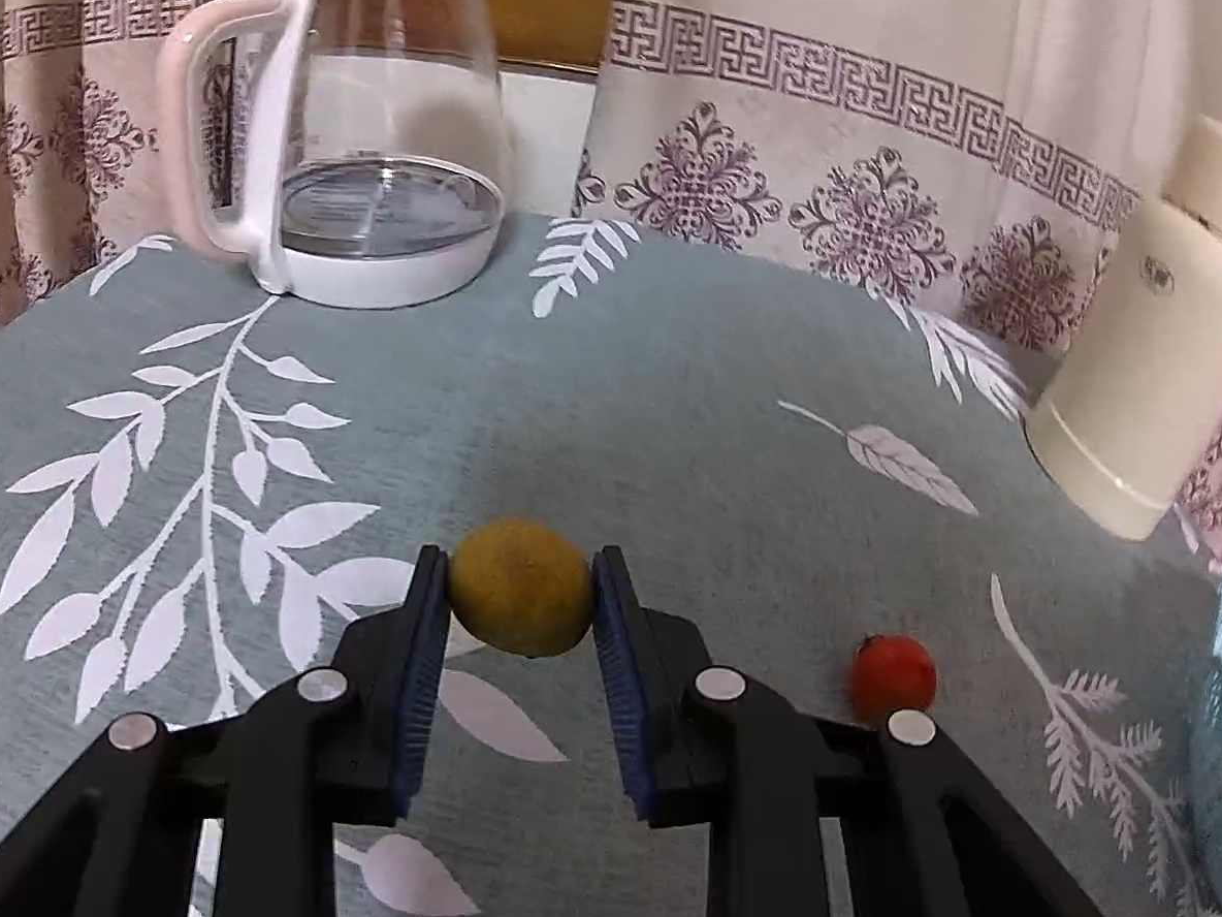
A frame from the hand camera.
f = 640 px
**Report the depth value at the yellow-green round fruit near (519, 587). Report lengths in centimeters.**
11.1 cm.

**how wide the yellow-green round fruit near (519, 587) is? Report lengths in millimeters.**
26 mm.

